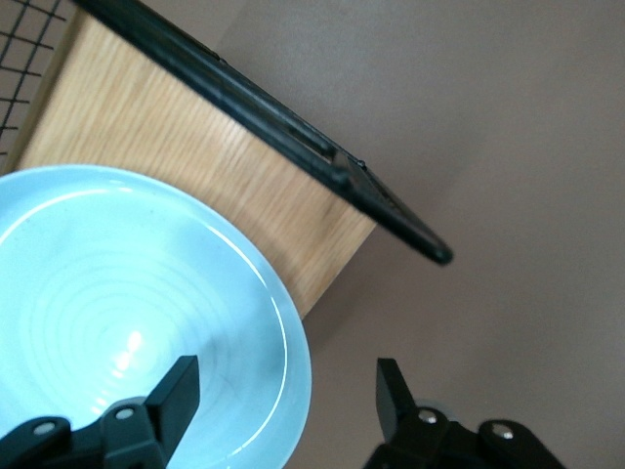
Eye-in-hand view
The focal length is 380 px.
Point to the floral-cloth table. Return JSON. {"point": null}
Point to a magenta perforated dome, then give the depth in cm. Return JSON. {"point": null, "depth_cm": null}
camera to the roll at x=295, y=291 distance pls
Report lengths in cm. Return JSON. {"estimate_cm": null}
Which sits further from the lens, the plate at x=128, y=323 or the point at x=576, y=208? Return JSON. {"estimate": "point at x=576, y=208"}
